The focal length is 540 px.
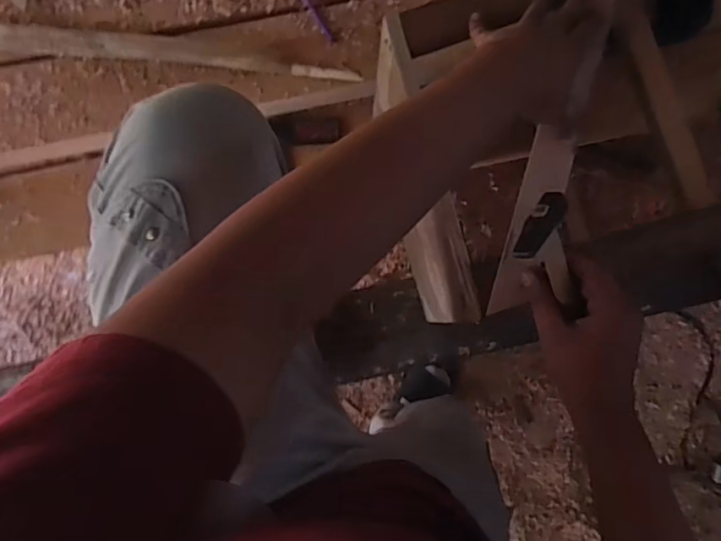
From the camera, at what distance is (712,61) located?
0.859 metres

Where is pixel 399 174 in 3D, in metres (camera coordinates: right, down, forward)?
(0.026, -0.062, 0.346)

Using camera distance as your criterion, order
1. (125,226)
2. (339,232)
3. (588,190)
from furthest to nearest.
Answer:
(588,190) > (125,226) > (339,232)

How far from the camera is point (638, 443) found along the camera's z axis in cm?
42.2

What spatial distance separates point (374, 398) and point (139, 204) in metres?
1.061

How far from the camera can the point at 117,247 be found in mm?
412

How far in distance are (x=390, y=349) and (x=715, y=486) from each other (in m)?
1.001

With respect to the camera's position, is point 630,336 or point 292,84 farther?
point 292,84

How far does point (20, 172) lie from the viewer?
86.0 cm

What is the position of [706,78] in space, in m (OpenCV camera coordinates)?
(0.583, -0.324, 0.874)

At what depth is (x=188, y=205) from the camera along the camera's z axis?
400 mm

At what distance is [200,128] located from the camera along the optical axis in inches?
16.05

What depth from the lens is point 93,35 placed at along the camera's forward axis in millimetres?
800

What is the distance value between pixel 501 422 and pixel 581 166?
0.658 metres

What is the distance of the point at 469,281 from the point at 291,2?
1.769 feet

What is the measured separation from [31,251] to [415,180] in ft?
2.527

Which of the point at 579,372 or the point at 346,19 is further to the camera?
the point at 346,19

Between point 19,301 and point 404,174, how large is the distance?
4.578ft

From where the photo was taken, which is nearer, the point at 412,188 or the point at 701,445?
the point at 412,188

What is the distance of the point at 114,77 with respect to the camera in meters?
0.795

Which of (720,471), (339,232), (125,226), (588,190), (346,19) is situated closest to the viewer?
(339,232)

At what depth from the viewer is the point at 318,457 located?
489 mm

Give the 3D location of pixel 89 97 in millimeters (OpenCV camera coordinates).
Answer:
(-392, -253, 796)
